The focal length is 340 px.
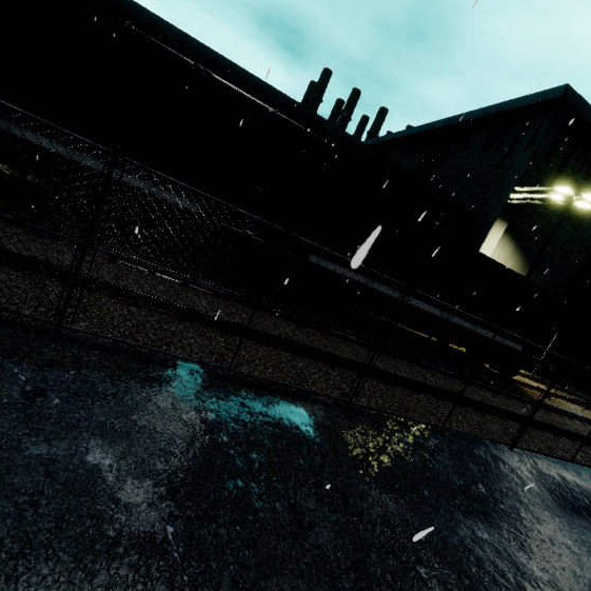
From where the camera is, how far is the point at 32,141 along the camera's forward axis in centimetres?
755

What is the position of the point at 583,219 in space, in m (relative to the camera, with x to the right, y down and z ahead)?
(19.93, -5.19, 23.26)

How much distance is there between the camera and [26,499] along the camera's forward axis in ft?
7.16

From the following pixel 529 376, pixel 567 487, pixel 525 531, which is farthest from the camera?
pixel 529 376

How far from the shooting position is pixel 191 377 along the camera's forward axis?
14.2ft

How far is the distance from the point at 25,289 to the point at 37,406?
221 cm

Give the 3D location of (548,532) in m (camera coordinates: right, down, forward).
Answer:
(3.87, 3.64, 5.12)

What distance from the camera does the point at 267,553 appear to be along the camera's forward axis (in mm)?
2661

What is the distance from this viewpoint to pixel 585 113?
64.0 ft

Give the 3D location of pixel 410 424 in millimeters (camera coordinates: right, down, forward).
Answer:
(2044, 2298, 5968)

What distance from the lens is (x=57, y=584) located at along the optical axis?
1.95m

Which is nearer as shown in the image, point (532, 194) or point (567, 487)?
point (567, 487)

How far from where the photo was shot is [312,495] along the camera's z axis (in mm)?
3539

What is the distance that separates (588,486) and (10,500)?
9648 millimetres

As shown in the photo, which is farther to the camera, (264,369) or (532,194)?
(532,194)

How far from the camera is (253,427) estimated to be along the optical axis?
390cm

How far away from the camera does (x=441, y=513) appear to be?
4.43 meters

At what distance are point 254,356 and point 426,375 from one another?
5791 mm

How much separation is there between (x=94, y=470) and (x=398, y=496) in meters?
3.38

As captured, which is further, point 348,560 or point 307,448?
point 307,448

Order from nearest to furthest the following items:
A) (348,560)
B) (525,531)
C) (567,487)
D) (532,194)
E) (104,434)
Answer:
(104,434) → (348,560) → (525,531) → (567,487) → (532,194)

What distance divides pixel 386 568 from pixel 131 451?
8.65 ft

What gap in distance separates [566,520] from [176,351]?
23.2 ft
